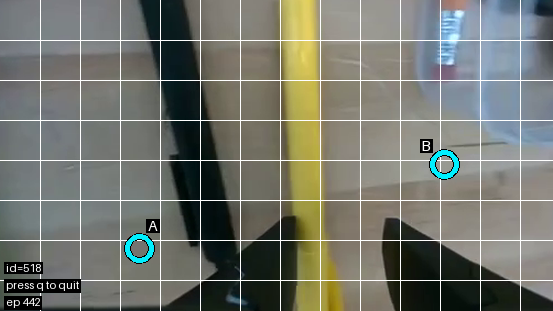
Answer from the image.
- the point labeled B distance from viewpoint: 5.0 inches.
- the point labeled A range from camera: 4.7 inches.
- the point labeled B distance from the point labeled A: 4.4 inches.
